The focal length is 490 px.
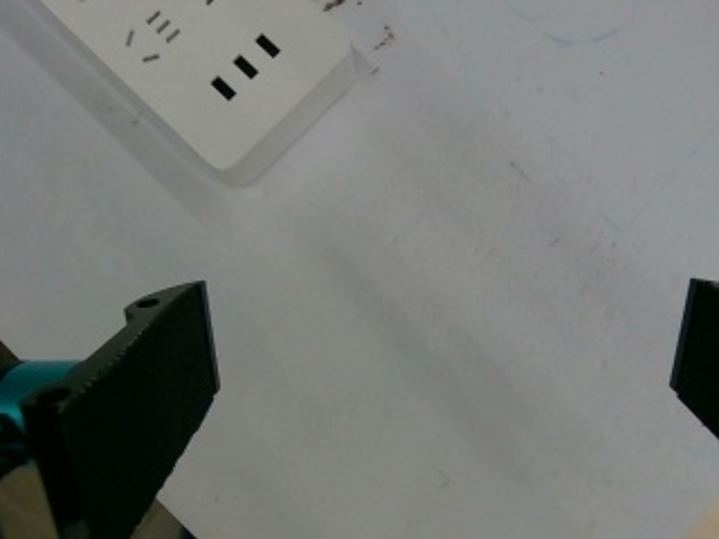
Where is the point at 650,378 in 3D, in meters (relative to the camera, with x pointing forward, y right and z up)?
(0.228, 0.141, -0.053)

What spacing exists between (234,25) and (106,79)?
0.079m

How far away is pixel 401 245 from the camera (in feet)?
0.789

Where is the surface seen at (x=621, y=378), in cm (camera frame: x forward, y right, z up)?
(22.9, 12.7, -5.3)

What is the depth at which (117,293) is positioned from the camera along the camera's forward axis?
0.246 m

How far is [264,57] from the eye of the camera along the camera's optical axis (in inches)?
8.77

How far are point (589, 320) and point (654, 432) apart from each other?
0.202 feet

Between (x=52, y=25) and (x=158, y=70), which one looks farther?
(x=52, y=25)

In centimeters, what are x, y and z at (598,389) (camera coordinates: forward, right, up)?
(22.9, 11.6, -5.8)

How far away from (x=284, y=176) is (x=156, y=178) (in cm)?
6.4

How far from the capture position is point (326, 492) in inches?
9.12

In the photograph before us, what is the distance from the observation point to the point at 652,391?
0.227m

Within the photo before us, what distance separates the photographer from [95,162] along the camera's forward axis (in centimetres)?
25.2

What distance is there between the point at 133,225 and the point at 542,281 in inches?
8.02

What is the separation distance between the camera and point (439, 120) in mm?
246

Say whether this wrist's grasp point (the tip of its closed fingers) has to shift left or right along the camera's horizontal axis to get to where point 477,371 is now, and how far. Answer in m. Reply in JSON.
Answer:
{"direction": "right", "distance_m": 0.041}

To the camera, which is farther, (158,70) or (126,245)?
(126,245)

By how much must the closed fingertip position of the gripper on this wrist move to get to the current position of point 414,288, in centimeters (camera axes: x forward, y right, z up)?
(12.7, 1.1, -0.3)

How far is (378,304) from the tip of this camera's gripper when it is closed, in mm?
127

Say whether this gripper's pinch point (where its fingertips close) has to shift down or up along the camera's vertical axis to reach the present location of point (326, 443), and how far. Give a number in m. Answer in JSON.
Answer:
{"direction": "down", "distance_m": 0.077}

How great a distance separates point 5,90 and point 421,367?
0.251m

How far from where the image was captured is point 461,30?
0.818ft

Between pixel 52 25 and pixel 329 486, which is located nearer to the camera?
pixel 329 486

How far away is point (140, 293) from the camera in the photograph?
0.805 feet

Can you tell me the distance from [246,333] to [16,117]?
0.160 metres
